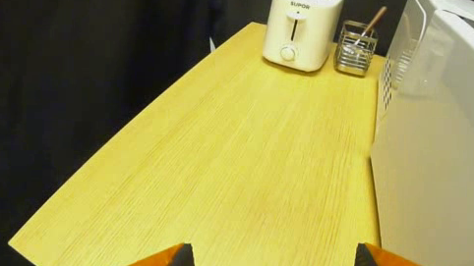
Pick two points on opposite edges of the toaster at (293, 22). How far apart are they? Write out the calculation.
Real span ≈ 13.1 cm
Endpoints: (268, 16), (333, 34)
Apparent span = sqrt((333 - 268)^2 + (34 - 16)^2) = 67 px
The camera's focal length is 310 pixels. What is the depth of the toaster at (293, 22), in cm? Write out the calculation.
Distance = focal length * real span / apparent span = 310 * 13.1 / 67 = 60.6 cm
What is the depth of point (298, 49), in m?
0.593
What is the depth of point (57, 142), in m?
0.445
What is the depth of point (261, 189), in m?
0.362
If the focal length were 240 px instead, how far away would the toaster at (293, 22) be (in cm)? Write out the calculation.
Distance = focal length * real span / apparent span = 240 * 13.1 / 67 = 46.9 cm
